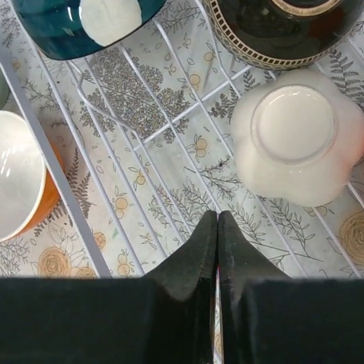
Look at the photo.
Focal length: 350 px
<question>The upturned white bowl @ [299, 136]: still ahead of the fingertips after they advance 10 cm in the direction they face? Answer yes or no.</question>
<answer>No</answer>
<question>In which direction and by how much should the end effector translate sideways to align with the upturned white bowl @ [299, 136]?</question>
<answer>Approximately 50 mm to the right.</answer>
